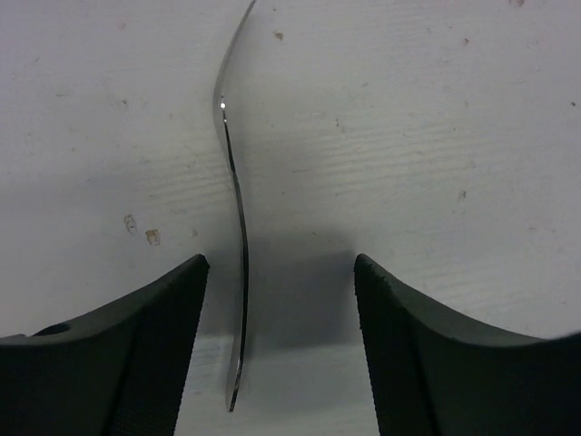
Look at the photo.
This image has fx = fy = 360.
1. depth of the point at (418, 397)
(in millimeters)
About 74 millimeters.
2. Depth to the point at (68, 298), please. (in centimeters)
Somewhere near 15.2 centimeters.
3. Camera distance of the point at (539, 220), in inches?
That's 6.0 inches.
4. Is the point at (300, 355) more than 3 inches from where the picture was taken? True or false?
True
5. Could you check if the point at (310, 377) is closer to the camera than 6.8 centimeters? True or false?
False
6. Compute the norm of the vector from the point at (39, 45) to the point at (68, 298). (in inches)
Approximately 4.1 inches.
